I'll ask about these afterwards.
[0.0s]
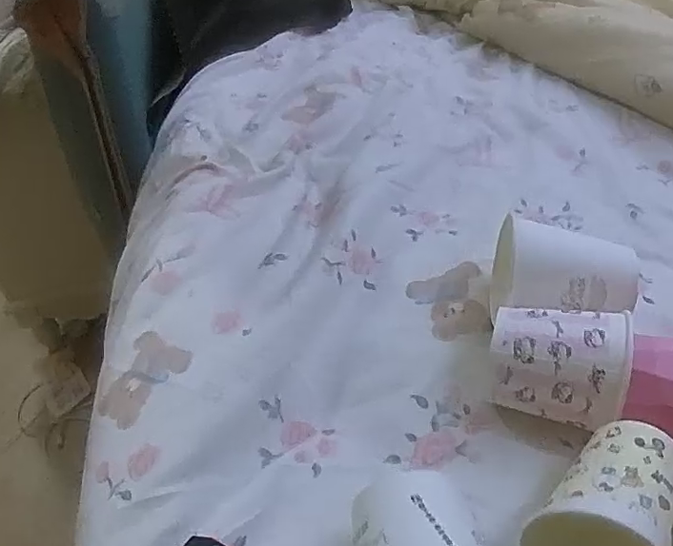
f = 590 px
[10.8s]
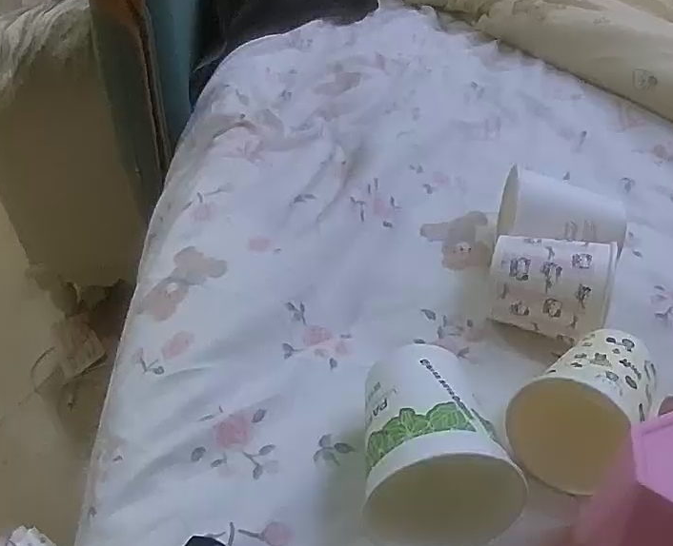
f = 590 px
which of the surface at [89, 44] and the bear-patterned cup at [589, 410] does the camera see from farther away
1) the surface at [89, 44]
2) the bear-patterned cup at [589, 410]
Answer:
1)
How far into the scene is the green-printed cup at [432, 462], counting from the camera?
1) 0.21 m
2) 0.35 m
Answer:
1)
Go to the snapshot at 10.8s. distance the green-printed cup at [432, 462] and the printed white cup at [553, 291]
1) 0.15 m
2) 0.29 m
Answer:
1)
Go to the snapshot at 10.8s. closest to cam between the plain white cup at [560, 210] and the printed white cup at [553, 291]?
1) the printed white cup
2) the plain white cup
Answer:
1)
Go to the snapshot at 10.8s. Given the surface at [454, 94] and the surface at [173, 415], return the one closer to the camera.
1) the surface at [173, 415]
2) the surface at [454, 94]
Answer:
1)
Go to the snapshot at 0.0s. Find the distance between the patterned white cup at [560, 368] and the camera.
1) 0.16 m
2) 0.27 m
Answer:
2)
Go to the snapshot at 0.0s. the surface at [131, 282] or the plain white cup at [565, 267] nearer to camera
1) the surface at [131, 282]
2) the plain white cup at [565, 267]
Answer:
2)
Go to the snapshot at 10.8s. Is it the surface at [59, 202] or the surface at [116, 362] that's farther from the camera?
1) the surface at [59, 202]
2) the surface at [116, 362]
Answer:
1)
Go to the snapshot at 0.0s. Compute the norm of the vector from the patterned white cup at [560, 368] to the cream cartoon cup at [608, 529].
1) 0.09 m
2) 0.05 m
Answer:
1)
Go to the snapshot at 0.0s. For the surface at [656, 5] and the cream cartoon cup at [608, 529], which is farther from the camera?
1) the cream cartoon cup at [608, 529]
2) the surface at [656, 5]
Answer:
2)
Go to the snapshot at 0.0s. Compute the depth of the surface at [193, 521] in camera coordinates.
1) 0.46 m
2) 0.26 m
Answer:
2)
